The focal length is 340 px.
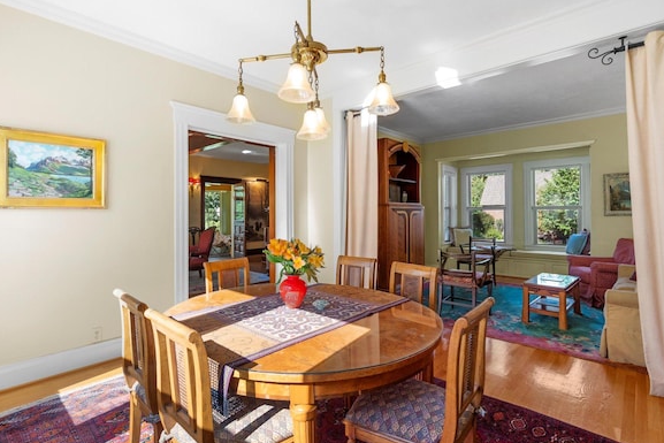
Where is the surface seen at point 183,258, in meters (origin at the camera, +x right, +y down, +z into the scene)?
(-1.42, 0.35, 3.29)

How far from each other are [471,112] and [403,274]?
3638 millimetres

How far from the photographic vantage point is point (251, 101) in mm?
3800

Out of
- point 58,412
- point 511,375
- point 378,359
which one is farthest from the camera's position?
point 511,375

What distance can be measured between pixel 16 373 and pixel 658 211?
179 inches

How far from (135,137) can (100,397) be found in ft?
6.60

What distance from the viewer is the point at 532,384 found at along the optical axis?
7.88ft

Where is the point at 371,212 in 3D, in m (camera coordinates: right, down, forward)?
(0.47, -0.11, 4.01)

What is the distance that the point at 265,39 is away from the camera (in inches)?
117

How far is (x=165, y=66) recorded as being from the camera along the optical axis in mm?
3120

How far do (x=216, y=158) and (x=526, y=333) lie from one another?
277 inches

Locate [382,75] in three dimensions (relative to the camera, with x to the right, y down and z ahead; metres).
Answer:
(0.27, -0.77, 1.76)

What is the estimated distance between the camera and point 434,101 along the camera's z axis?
4405mm

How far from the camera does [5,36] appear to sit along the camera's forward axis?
237 cm

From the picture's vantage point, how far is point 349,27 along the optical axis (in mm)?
2727

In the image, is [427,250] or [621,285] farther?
[427,250]

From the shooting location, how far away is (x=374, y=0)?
2369 millimetres

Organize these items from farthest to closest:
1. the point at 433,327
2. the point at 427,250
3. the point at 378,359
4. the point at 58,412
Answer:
the point at 427,250 → the point at 58,412 → the point at 433,327 → the point at 378,359

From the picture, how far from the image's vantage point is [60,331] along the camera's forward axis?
263 cm

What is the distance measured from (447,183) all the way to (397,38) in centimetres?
443

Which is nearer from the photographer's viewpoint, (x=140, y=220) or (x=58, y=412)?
(x=58, y=412)

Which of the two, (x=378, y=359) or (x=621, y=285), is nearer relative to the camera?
(x=378, y=359)

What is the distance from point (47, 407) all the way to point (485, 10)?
4033 millimetres
